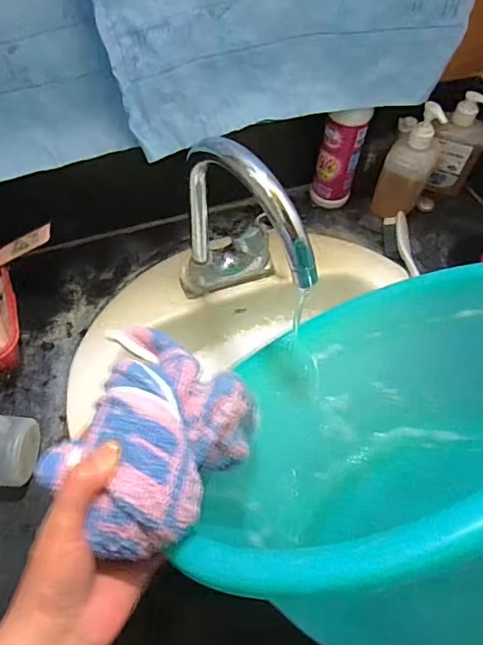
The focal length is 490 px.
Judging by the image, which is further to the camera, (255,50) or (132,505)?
(255,50)

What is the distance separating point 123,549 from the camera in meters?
0.29

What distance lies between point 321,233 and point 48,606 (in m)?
0.64

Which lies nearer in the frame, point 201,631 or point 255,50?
point 201,631

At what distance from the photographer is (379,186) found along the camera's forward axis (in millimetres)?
772

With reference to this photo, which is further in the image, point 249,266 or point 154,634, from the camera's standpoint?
point 249,266

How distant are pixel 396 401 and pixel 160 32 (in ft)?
1.58

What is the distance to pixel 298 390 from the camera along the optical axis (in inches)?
22.74

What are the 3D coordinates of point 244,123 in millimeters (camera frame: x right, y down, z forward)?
(3, -247, 606)

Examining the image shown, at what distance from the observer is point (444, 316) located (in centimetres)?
52.4

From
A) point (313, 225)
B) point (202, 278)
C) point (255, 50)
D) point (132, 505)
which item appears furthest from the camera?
point (313, 225)

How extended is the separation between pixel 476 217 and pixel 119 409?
2.507 ft

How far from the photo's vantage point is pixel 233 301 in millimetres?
699

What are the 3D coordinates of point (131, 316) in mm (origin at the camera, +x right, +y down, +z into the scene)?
(-147, -9, 657)

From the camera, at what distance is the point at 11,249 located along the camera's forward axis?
60.5 centimetres

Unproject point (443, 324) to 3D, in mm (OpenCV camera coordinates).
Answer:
(213, 2, 525)

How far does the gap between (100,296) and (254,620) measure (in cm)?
44.4

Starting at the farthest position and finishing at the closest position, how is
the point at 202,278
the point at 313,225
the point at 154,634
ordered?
the point at 313,225, the point at 202,278, the point at 154,634

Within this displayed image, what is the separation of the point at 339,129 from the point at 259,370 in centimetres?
36.0

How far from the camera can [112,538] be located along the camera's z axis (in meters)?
0.29

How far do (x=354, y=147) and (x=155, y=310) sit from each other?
0.37 m

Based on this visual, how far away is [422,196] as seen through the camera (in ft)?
2.69

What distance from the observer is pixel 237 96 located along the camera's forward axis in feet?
1.93
